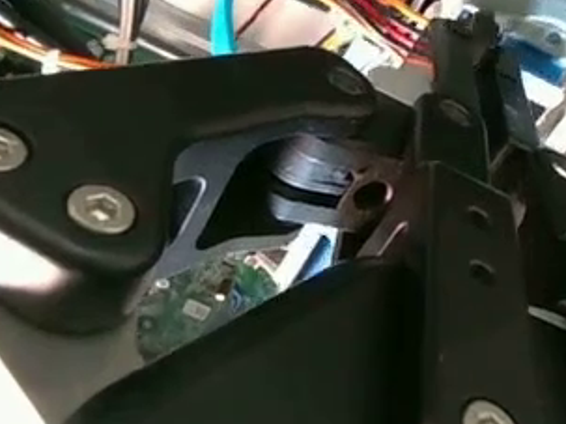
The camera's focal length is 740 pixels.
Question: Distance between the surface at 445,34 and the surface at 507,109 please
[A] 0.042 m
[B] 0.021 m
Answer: B

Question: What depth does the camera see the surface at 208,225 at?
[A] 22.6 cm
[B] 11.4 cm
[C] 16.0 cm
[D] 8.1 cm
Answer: B

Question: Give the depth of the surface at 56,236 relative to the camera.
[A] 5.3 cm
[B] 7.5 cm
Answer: B

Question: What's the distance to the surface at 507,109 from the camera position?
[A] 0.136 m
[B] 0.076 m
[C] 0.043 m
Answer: A

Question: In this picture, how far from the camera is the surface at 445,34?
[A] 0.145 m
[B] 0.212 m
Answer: A

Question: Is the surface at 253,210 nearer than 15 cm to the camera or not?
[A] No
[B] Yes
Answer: B

